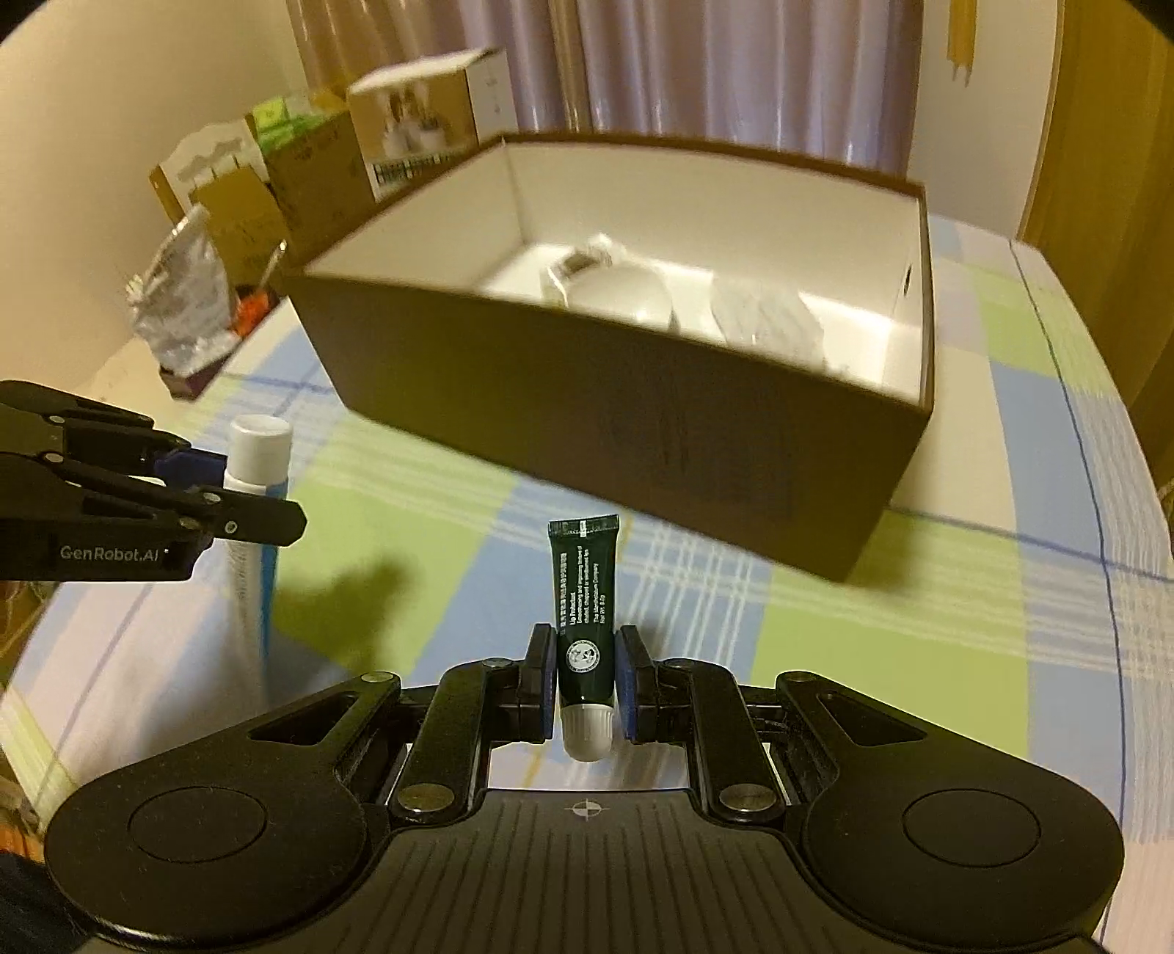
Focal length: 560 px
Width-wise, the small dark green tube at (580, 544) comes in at 0.012 m.
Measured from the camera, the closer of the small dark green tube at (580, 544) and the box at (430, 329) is the small dark green tube.
